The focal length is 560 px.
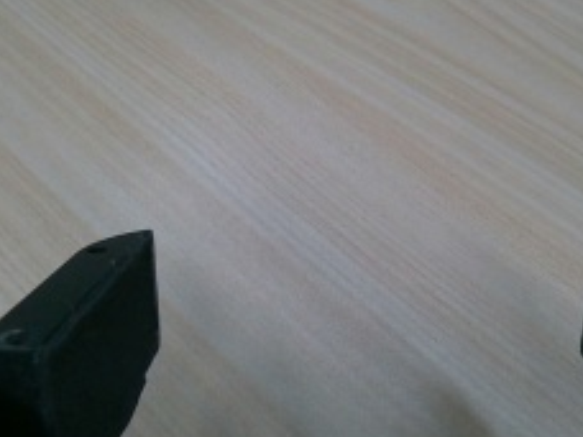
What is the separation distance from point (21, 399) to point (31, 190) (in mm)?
89

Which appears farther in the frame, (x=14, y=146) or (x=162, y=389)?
(x=14, y=146)

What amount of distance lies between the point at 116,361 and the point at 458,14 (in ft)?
0.546

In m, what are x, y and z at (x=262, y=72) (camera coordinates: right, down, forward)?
(-0.009, -0.044, 0.169)

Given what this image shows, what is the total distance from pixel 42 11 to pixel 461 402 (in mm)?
165

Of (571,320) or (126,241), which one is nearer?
(126,241)

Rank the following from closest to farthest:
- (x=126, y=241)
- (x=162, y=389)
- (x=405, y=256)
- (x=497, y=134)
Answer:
(x=126, y=241), (x=162, y=389), (x=405, y=256), (x=497, y=134)

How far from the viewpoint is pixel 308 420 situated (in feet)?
0.383

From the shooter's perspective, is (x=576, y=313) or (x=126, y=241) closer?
(x=126, y=241)

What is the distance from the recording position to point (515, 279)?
0.137 meters

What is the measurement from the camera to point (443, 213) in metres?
0.147

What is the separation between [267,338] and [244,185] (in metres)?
0.042

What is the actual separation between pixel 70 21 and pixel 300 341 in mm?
123

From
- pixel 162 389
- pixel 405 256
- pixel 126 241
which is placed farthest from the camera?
pixel 405 256

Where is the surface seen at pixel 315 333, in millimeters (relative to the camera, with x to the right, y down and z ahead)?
(6, 26, 127)

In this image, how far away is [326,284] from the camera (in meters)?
0.133

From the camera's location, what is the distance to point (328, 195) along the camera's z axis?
0.483ft

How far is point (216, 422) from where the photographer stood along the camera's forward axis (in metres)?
0.115

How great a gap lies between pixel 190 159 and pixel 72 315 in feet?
0.278

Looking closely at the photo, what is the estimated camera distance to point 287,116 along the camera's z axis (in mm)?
160

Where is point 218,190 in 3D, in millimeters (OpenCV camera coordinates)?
(-19, -7, 145)

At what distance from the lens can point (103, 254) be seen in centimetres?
8.7

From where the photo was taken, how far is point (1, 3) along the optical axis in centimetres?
17.6
